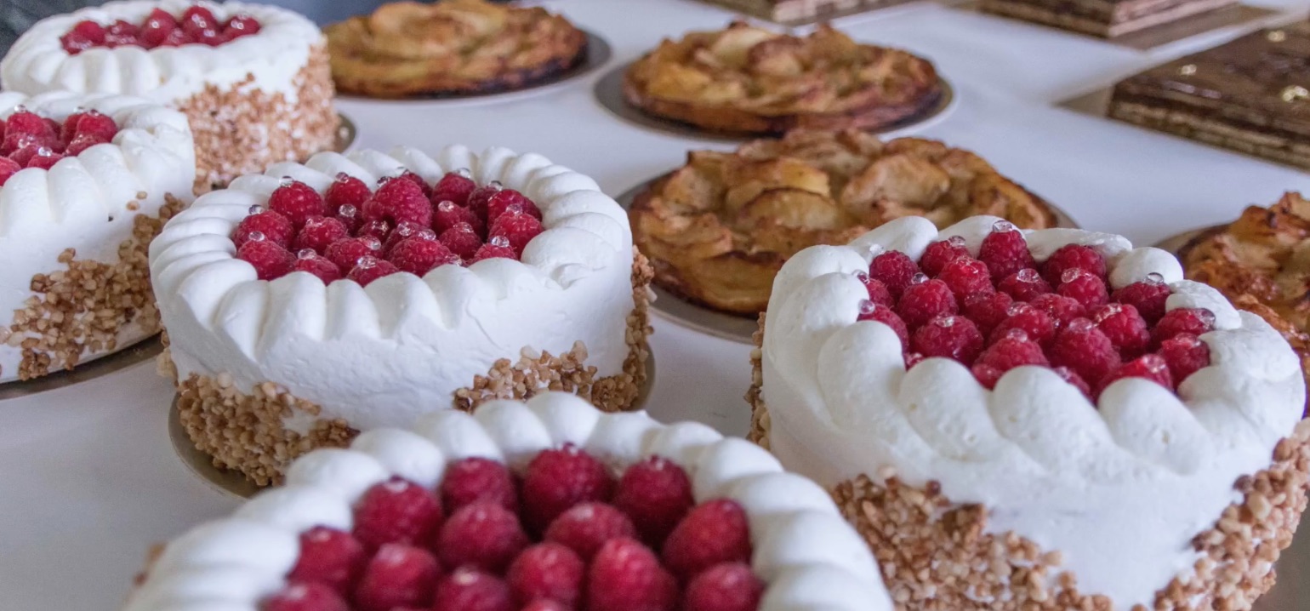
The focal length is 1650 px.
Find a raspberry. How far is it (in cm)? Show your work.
Location: (589, 528)
Endpoints: (545, 535), (632, 522)
Apparent size = √((632 − 545)² + (535 − 522)²) = 88 px
Physical size ≈ 2.2 cm
Depth = focal length × physical size / apparent size = 1650 × 2.2 / 88 = 41.3 cm
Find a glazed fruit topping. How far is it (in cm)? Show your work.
Location: (1033, 315)
Endpoints: (857, 276), (1208, 346)
Apparent size = √((1208 − 857)² + (346 − 276)²) = 358 px
Physical size ≈ 10.6 cm
Depth = focal length × physical size / apparent size = 1650 × 10.6 / 358 = 48.9 cm
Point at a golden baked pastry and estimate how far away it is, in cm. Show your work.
Location: (805, 205)
Endpoints: (637, 236), (1042, 201)
Apparent size = √((1042 − 637)² + (236 − 201)²) = 407 px
Physical size ≈ 17.3 cm
Depth = focal length × physical size / apparent size = 1650 × 17.3 / 407 = 70.1 cm
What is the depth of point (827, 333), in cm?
47.8
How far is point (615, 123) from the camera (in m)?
0.862
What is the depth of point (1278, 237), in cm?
65.5
